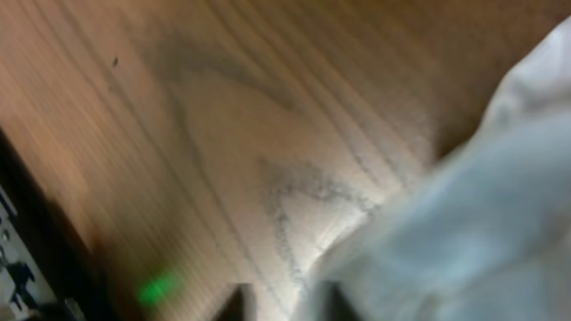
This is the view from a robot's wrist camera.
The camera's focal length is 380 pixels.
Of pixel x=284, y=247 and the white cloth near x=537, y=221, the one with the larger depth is pixel x=284, y=247.
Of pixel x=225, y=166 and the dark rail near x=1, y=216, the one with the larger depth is the dark rail near x=1, y=216.
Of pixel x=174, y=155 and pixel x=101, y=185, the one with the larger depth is pixel x=101, y=185.
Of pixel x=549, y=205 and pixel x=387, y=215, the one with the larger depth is pixel x=387, y=215.
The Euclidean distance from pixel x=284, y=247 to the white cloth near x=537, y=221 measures 0.10 m.
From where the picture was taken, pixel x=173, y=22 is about 0.20 m away.
